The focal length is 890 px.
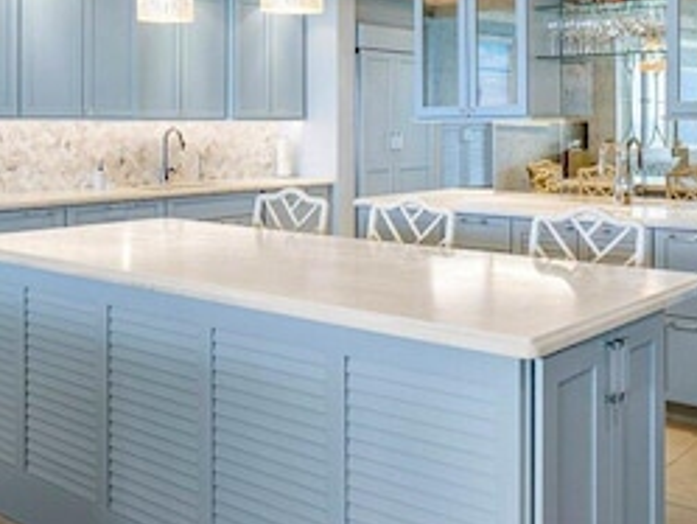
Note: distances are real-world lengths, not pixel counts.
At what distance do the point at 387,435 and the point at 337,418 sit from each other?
0.53 ft

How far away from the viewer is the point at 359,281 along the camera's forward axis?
2.56 meters

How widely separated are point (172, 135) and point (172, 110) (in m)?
0.35

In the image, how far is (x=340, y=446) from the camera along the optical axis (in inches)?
91.1

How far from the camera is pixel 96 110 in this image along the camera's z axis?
633 cm

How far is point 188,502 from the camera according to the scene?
2.77 meters

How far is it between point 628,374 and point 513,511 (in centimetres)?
49

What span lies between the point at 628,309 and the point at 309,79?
580 centimetres

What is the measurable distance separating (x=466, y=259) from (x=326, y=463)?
89 centimetres

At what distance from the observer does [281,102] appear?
291 inches

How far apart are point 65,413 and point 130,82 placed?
3760 mm

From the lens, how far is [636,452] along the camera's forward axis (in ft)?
7.58

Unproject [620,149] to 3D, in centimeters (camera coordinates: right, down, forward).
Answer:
(161, -66, 508)

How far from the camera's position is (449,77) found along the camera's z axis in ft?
17.0

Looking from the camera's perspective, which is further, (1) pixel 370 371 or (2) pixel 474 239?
(2) pixel 474 239

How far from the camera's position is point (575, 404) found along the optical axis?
2.06 m

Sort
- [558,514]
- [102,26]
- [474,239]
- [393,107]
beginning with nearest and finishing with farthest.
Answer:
[558,514] → [474,239] → [102,26] → [393,107]

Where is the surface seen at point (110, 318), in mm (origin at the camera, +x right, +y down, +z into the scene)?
(-715, 156, 2973)

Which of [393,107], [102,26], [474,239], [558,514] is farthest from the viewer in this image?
[393,107]

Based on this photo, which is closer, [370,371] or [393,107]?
[370,371]

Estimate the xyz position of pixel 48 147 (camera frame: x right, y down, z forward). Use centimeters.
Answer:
(-198, -81, 639)

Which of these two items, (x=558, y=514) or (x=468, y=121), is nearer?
(x=558, y=514)

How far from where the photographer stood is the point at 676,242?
3.92 metres
